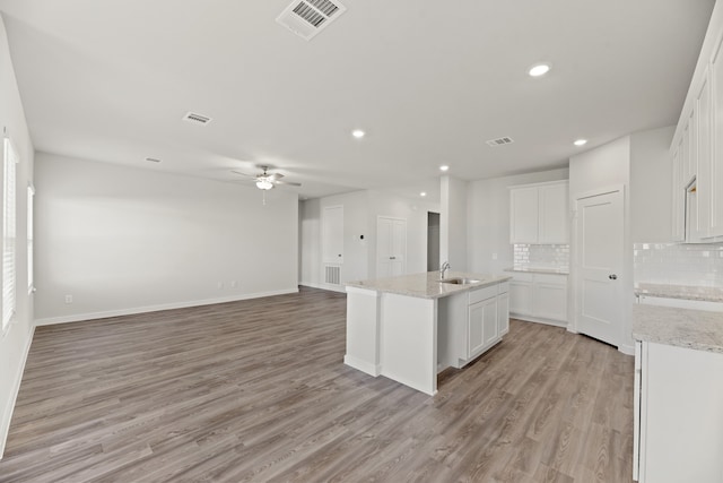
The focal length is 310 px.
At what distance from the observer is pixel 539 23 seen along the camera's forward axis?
1.92 metres

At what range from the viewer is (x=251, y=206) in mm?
7422

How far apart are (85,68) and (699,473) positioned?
4.61m

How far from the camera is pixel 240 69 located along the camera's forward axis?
2.46 metres

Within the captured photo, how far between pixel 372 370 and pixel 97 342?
377cm

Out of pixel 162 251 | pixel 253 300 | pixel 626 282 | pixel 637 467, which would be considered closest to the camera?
pixel 637 467

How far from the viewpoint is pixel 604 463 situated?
195 cm

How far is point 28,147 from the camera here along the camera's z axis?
3918mm

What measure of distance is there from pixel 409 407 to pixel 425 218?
7.57 meters

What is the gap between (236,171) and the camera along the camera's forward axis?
5793 millimetres

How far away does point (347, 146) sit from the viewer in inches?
173

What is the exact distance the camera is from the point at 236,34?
204cm

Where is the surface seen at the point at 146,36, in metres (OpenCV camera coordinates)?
(-1.44, -1.36, 2.07)

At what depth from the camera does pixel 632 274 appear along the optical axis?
3.85 m

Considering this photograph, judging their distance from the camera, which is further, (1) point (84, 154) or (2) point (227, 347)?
(1) point (84, 154)

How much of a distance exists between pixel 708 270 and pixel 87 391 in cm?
633

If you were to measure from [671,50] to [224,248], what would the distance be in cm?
726

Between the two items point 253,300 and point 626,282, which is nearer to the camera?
point 626,282

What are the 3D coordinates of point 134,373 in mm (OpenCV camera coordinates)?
(-2356, 1375, 3229)

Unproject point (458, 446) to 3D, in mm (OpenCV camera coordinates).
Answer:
(656, 1388, 2107)

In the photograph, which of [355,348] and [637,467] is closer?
[637,467]

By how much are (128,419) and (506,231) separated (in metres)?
6.09

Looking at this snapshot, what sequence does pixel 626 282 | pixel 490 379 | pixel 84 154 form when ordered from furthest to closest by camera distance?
pixel 84 154 > pixel 626 282 > pixel 490 379
